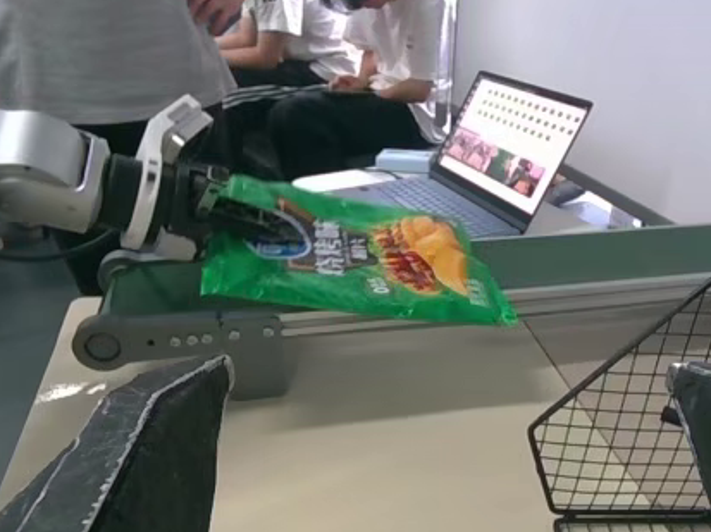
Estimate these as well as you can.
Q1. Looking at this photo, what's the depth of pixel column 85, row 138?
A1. 0.442 m

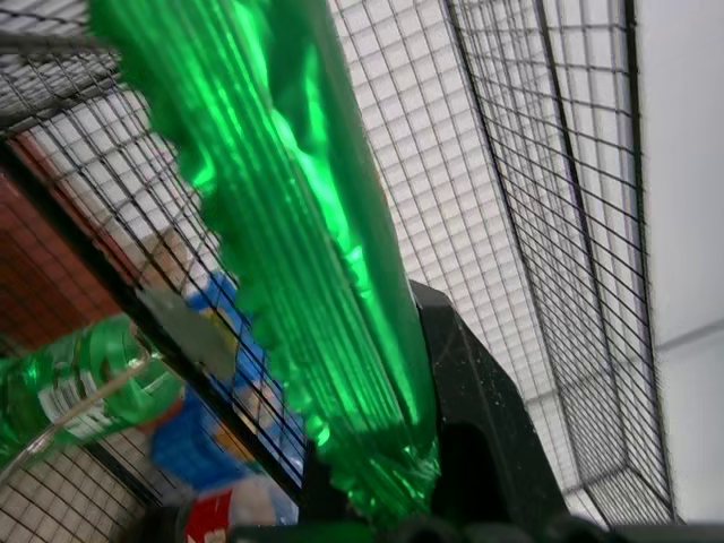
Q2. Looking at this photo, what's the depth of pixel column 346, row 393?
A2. 0.061 m

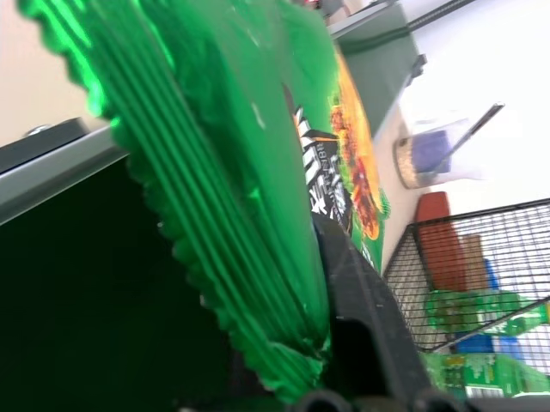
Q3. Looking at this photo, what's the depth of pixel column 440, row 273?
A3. 0.533 m

